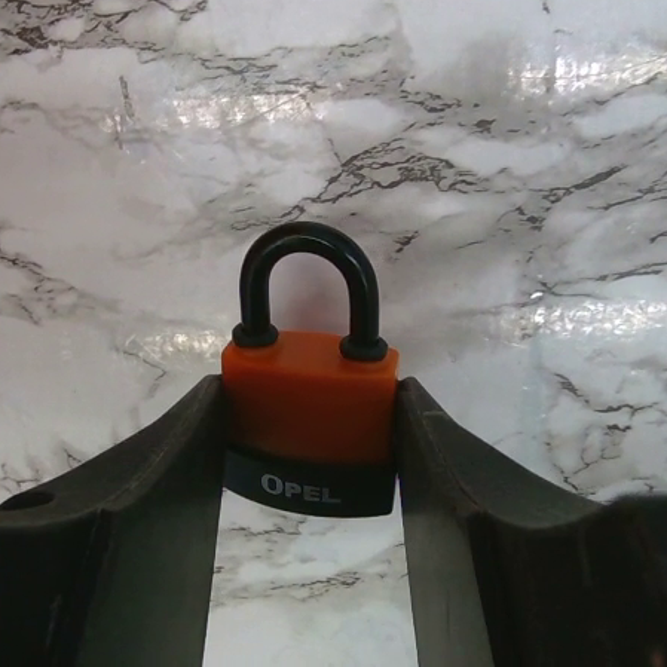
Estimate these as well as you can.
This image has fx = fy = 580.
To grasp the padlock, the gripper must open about 40 millimeters.
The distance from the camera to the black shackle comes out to 126 millimeters.
